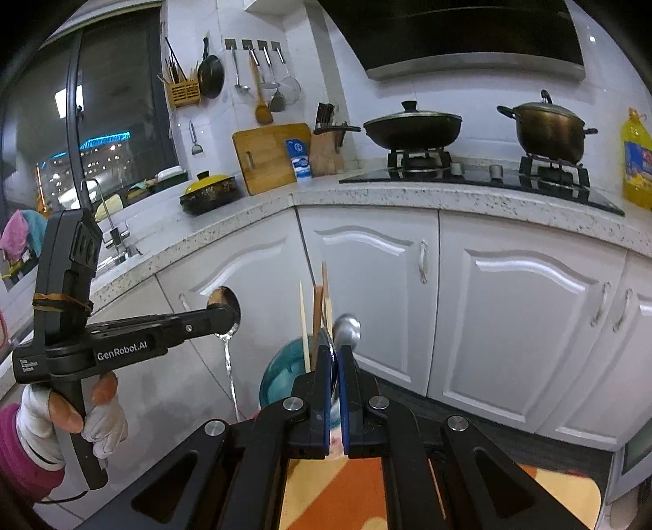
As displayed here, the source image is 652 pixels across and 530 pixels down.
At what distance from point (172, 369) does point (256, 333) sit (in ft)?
0.951

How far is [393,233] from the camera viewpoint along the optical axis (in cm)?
57.6

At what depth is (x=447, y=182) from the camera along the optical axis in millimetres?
471

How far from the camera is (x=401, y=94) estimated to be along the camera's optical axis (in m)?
0.798

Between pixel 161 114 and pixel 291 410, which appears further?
pixel 161 114

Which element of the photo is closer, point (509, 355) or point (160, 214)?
point (509, 355)

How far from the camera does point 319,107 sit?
845 millimetres

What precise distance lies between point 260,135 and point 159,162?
52.5cm

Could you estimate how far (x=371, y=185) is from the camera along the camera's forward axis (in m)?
0.560

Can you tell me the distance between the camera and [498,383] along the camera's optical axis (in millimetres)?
556

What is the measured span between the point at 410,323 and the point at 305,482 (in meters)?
0.526

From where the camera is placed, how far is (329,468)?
27.9 centimetres

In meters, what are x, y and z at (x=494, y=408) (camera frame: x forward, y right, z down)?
(0.602, 0.526, 0.375)

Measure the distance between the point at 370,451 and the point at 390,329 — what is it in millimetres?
714

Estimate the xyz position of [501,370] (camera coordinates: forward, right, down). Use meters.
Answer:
(0.534, 0.466, 0.219)

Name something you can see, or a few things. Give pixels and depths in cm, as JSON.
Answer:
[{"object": "metal spoon", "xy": [234, 301], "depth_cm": 19.8}]

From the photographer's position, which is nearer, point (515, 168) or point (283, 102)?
point (515, 168)

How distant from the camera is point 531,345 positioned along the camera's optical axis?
44.2 centimetres
